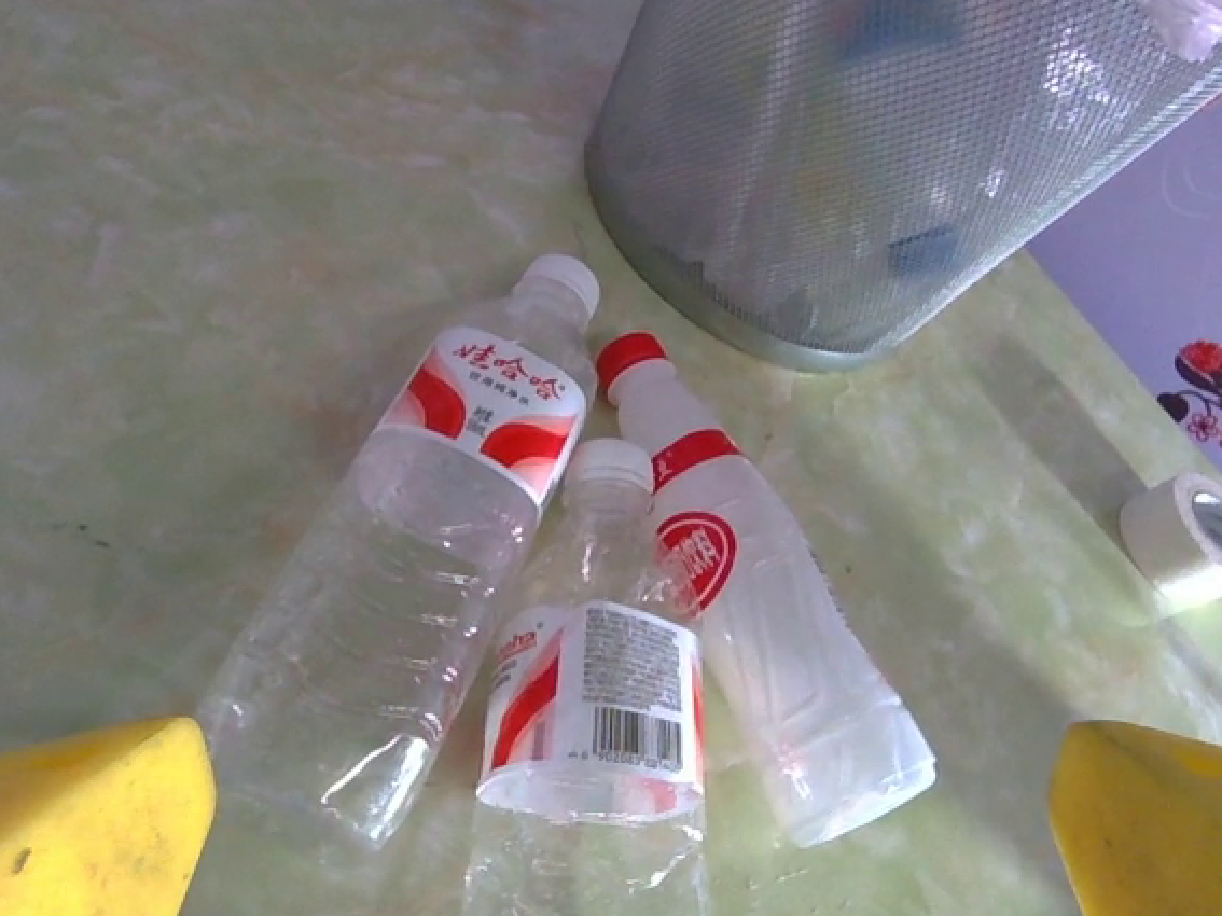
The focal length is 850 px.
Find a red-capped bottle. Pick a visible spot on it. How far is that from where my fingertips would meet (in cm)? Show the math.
Where the fingertips would meet: at (628, 710), depth ≈ 9.5 cm
Red-capped bottle: at (759, 595), depth ≈ 28.3 cm
Ahead = object depth - fingertip depth = 28.3 - 9.5 = 18.8 cm
Right of the fingertips ≈ 4.6 cm
Down from the fingertips ≈ 2.0 cm
Total distance = √(ahead² + right² + down²) = √(18.8² + 4.6² + 2.0²) = 19.5 cm
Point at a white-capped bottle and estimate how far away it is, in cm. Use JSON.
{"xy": [427, 554], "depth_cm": 24.0}
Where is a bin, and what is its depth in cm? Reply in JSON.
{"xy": [899, 134], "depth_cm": 31.8}
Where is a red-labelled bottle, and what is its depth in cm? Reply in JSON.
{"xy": [593, 710], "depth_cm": 22.9}
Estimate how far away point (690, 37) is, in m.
0.346
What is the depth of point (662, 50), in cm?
36.4
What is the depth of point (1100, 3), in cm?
26.2
